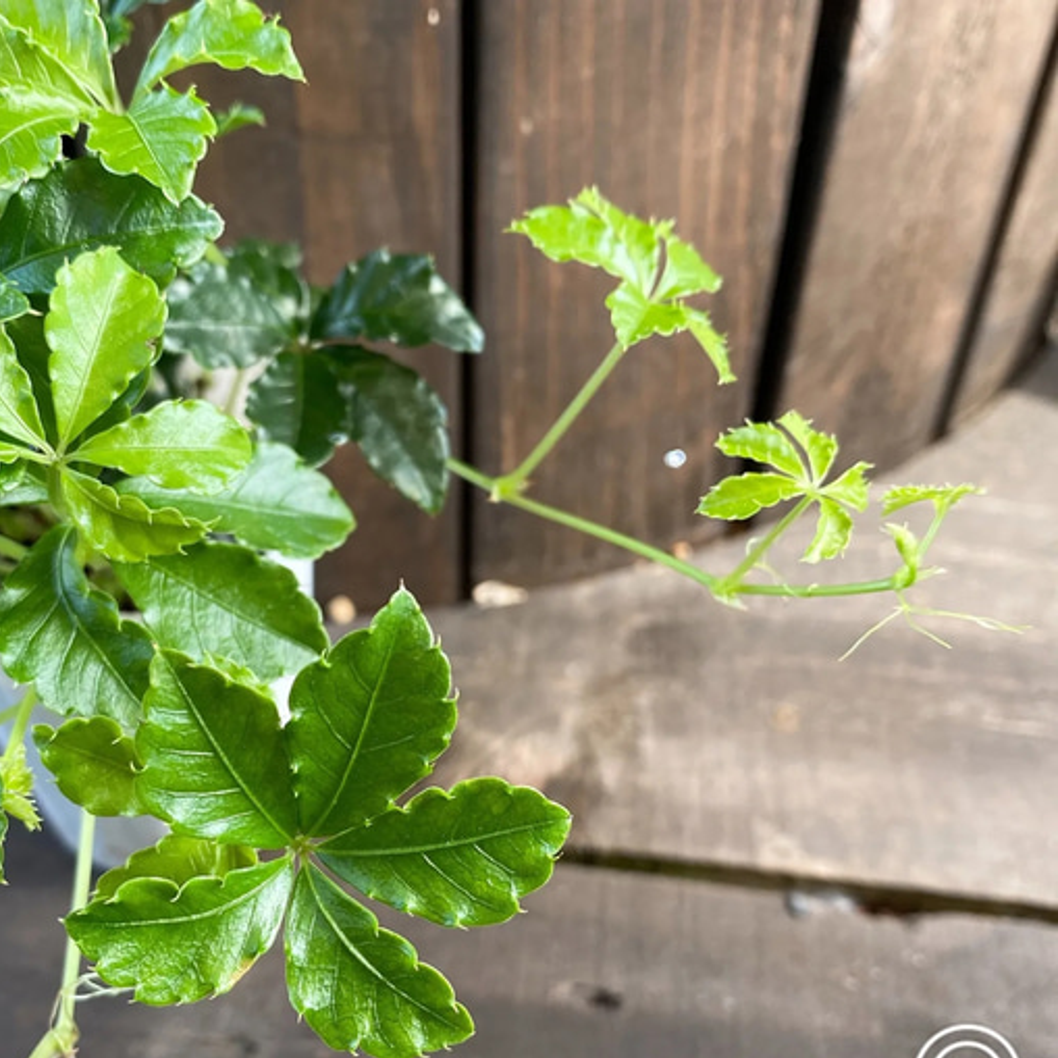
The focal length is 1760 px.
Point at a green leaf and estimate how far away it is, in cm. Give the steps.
Pixel: (368, 720)
Edges: (314, 836), (416, 603)
Apparent size = sqrt((416 - 314)^2 + (836 - 603)^2) = 254 px
Real size ≈ 4.3 cm
Distance from the camera = focal length * real size / apparent size = 1760 * 4.3 / 254 = 29.8 cm
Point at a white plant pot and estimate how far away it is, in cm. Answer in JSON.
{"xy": [48, 799], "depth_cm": 43.3}
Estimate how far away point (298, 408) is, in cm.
38.4
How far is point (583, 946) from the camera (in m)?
0.439
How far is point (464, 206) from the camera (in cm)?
45.8
